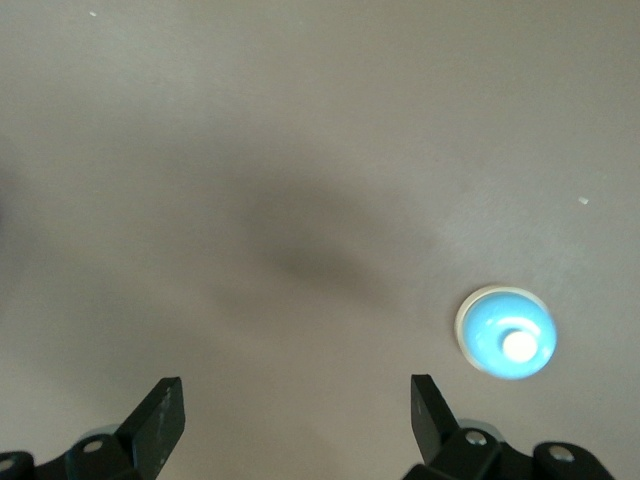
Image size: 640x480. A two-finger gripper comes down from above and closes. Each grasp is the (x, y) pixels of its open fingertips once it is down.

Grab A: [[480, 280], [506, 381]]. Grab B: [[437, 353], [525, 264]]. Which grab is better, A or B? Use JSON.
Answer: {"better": "A", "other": "slips"}

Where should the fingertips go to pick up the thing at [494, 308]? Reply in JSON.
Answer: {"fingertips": [[455, 366], [549, 288]]}

